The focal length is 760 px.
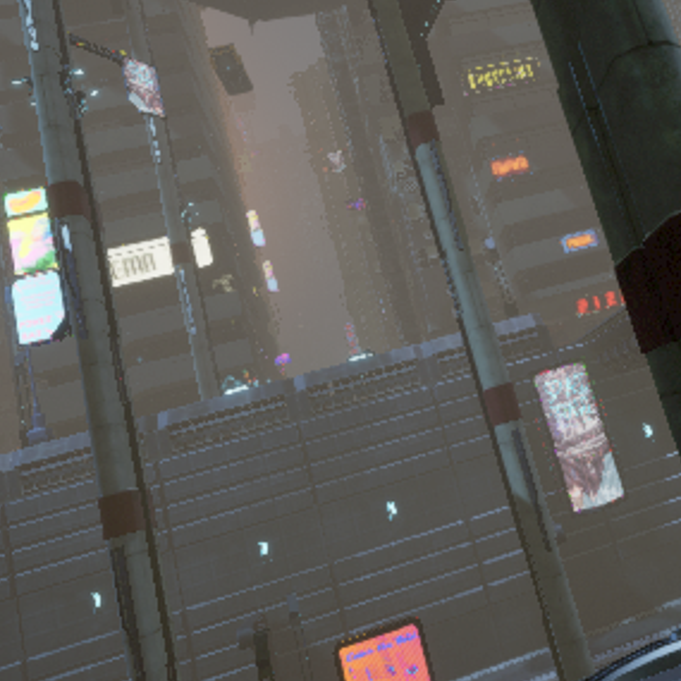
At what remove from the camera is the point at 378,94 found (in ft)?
163

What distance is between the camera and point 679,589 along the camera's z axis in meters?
33.0

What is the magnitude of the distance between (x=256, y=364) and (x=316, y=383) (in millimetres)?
13651

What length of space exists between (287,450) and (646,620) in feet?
55.0

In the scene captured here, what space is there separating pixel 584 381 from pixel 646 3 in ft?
95.3

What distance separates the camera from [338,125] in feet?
240

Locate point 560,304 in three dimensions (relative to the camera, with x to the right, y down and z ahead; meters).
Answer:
(14.38, -2.36, 47.89)

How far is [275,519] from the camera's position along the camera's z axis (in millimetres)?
34597

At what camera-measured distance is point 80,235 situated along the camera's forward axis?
928 inches

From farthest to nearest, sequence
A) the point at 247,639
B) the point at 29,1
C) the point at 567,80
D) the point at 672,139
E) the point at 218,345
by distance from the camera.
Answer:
the point at 218,345
the point at 247,639
the point at 29,1
the point at 567,80
the point at 672,139

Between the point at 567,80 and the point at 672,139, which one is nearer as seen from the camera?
the point at 672,139

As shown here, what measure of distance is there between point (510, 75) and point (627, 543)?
98.3 feet

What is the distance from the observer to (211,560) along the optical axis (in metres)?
34.5

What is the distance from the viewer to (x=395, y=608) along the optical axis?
3349cm

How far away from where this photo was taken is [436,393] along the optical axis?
114 feet

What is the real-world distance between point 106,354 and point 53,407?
26315 millimetres

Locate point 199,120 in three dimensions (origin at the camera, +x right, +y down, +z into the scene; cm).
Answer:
(-858, -1421, 5025)

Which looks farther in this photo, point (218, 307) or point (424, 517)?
point (218, 307)

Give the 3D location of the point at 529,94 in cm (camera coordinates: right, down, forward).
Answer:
(1246, -1628, 4768)

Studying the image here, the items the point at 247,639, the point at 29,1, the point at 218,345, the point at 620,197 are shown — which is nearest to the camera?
the point at 620,197

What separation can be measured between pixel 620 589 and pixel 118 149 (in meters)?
38.5

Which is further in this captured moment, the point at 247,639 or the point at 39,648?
the point at 39,648

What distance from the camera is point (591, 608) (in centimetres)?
3308
